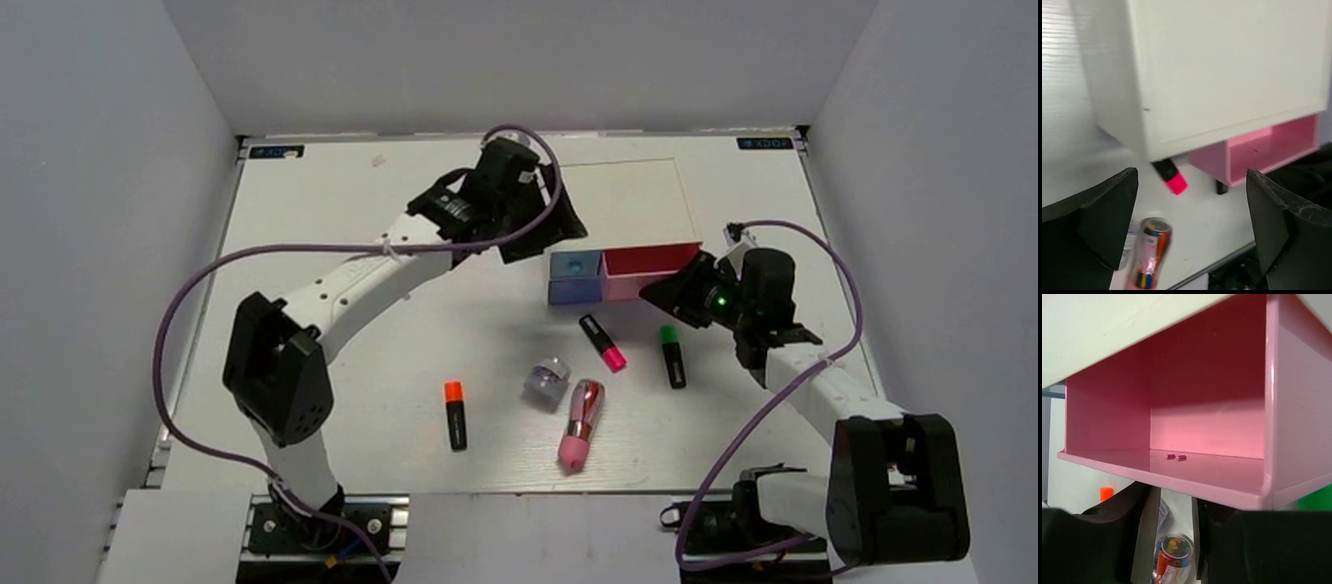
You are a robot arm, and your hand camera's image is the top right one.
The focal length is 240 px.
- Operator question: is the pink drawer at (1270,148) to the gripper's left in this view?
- nope
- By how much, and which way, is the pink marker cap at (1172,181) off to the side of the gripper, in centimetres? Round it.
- left: 4 centimeters
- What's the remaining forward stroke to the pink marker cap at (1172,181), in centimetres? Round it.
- 11 centimeters
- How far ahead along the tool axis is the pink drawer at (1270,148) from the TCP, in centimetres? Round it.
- 11 centimeters
